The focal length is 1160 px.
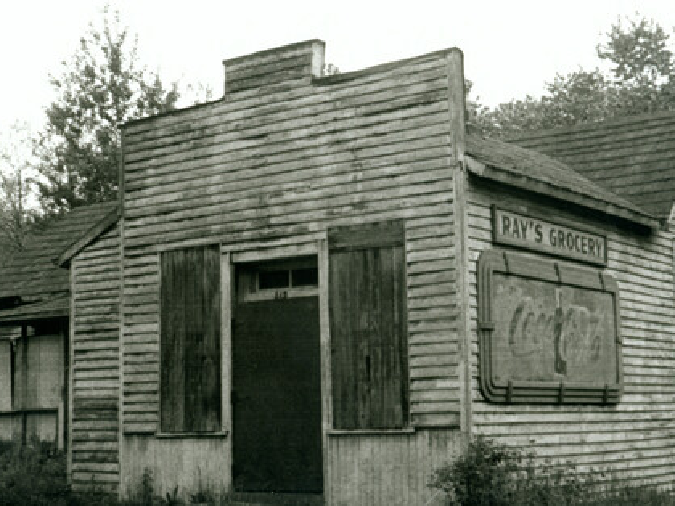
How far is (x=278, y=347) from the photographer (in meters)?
13.3

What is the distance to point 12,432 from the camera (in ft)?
70.2

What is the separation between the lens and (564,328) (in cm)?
1349

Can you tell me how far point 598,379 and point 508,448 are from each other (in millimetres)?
2563

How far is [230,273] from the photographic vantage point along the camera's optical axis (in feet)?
44.9

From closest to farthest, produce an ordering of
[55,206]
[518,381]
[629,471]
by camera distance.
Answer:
[518,381], [629,471], [55,206]

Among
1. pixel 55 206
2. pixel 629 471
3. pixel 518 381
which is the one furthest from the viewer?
pixel 55 206

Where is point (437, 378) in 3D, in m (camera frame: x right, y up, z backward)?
(1.02, -1.27, -11.78)

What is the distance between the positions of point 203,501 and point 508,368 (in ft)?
11.3

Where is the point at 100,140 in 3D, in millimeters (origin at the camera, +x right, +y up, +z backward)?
(-7953, 3787, -39372)

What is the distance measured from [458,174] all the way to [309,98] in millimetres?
2233

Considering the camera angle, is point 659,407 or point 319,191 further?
point 659,407

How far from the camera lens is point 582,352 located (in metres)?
13.8

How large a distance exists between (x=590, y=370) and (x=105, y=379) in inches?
267

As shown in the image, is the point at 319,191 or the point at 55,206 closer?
the point at 319,191

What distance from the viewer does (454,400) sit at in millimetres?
11640

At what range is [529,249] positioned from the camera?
13.0 metres

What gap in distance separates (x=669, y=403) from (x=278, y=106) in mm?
7046

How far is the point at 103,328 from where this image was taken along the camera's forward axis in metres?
16.8

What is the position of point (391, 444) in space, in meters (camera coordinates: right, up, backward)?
(0.56, -1.97, -12.02)

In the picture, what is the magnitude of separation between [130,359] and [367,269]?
3.76 meters

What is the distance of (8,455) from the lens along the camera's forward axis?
1878 centimetres
